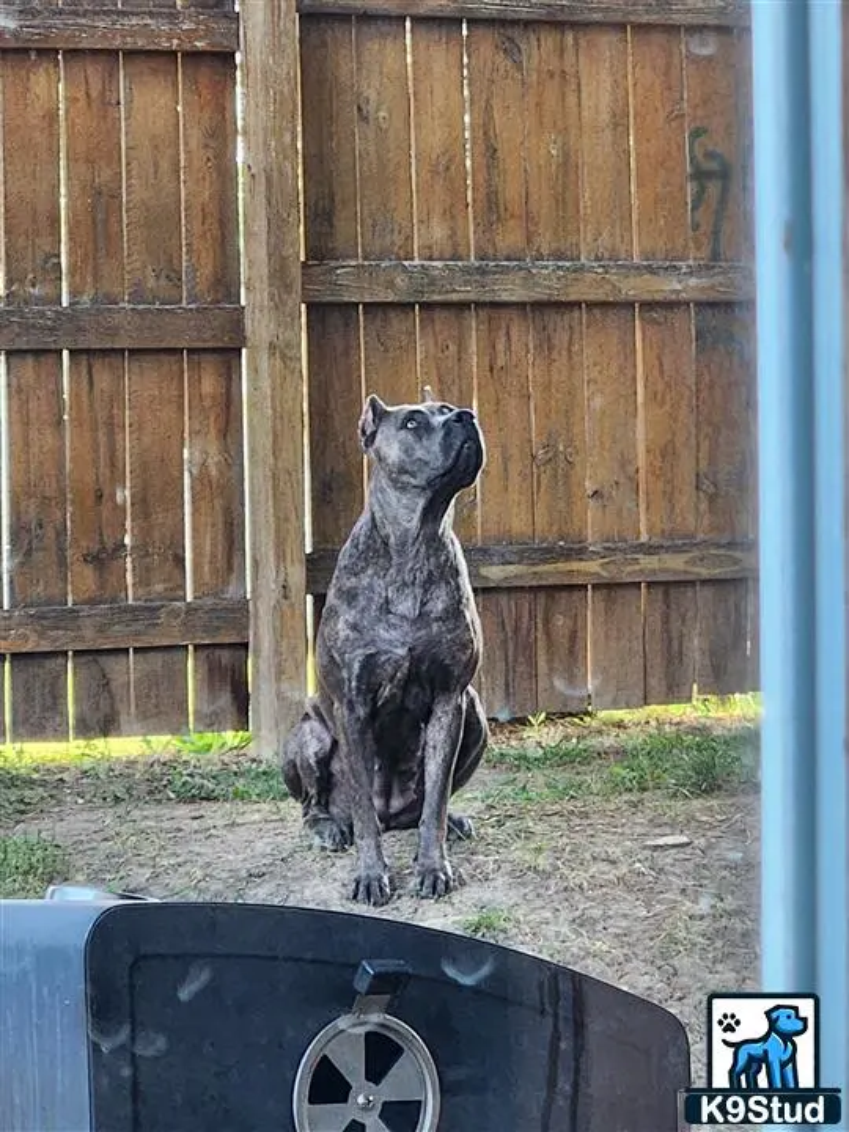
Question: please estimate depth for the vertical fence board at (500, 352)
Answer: approx. 4.68 metres

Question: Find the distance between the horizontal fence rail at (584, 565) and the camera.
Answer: approx. 4.43 metres

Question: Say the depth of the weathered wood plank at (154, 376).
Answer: approx. 4.70 metres

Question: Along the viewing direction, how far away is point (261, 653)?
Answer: approx. 4.55 metres

